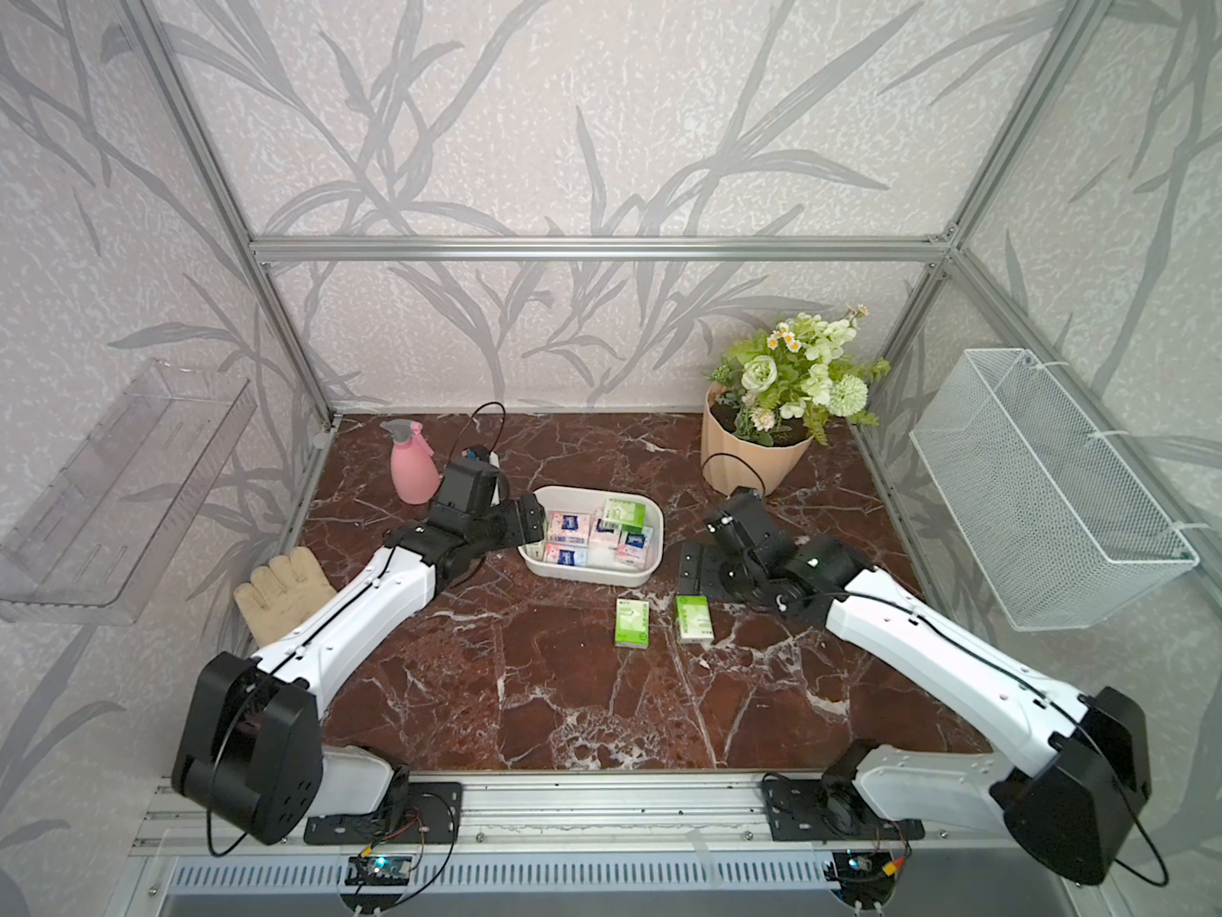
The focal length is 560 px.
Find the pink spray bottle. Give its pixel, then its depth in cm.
(415, 478), 104.7 cm
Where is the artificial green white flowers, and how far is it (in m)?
(775, 377), 0.897 m
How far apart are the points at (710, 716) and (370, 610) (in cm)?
55.9
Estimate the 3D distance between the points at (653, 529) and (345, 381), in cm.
72.2
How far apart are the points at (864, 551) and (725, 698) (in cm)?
39.2
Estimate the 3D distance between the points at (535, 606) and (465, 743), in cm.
23.0
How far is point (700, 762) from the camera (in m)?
0.79
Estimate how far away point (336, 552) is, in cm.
101.5
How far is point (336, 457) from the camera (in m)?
1.16
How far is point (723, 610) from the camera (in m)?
0.94
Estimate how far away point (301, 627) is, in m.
0.48
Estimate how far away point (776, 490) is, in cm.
108.6
